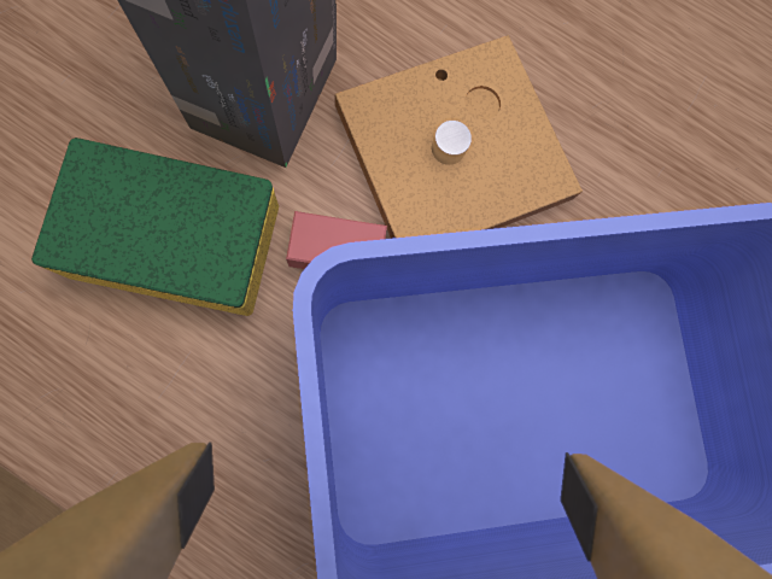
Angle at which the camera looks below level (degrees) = 79°
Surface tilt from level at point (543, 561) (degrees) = 90°
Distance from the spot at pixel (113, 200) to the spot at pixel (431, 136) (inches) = 7 inches
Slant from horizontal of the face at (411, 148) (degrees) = 0°
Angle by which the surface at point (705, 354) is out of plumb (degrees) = 0°
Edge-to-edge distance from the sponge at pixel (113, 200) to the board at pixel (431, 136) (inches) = 2 inches
